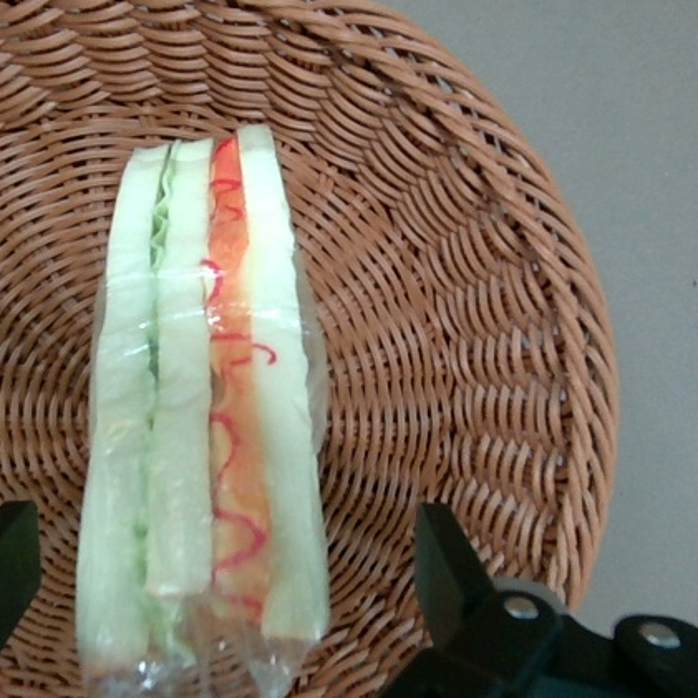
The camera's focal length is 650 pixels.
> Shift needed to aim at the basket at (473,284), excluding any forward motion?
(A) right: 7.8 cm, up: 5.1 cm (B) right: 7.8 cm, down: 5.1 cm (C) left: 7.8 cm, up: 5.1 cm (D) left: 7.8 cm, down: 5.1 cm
A
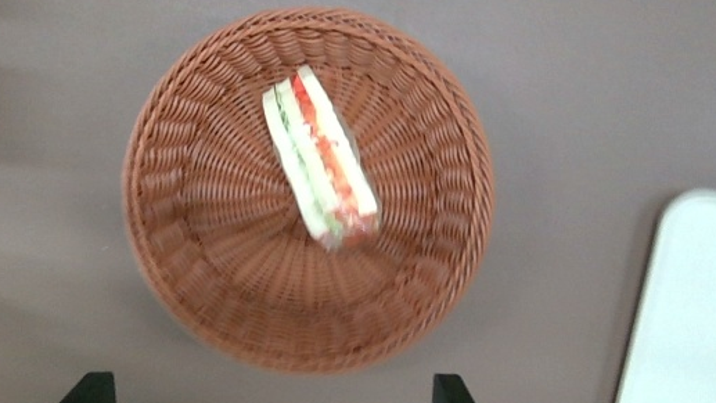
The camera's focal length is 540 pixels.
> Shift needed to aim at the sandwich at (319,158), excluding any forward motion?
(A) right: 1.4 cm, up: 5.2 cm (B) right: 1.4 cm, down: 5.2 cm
A
